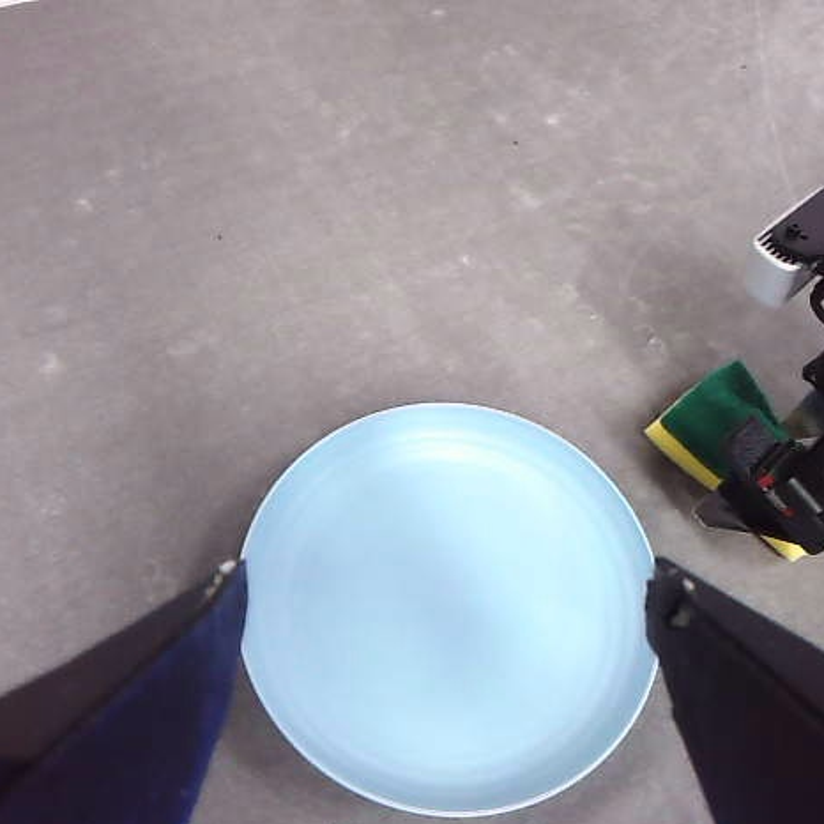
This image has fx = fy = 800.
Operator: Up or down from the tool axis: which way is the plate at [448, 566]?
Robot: Down.
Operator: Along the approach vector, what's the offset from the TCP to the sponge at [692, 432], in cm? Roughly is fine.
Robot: 30 cm.
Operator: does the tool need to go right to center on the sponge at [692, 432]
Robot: Yes.
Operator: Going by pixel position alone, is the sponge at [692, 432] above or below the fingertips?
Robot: Above.
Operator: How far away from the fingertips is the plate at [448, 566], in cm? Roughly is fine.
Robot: 29 cm.
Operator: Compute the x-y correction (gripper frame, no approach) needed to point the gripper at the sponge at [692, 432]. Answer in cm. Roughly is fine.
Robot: Right: 13 cm, then down: 8 cm.
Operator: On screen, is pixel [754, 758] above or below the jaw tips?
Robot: Below.
